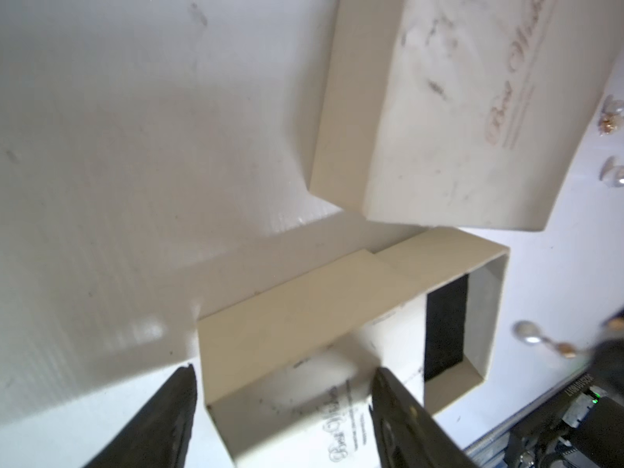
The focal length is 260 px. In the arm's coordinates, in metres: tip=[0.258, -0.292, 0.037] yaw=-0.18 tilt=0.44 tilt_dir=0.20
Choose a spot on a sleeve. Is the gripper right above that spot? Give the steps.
Sleeve: pixel (294, 309)
Where the gripper would land: (282, 379)
Error right in the picture ≈ 0.007 m
Error up in the picture ≈ 0.024 m
Picture right, in the arm's axes = (cos(yaw), sin(yaw)) = (cos(-0.18), sin(-0.18)) = (0.984, -0.179)
Picture up, in the arm's axes = (-sin(yaw), cos(yaw)) = (0.179, 0.984)
Move = error right * picture right + error up * picture up = 0.007 * (0.984, -0.179) + 0.024 * (0.179, 0.984) = (0.011, 0.022) m
New position = tip + move = (0.258, -0.292) + (0.011, 0.022) = (0.269, -0.270) m
Length of the move = sqrt(0.011^2 + 0.022^2) = 0.025 m
Lined up (within 0.02 m)? 0.025 >= 0.02, so no
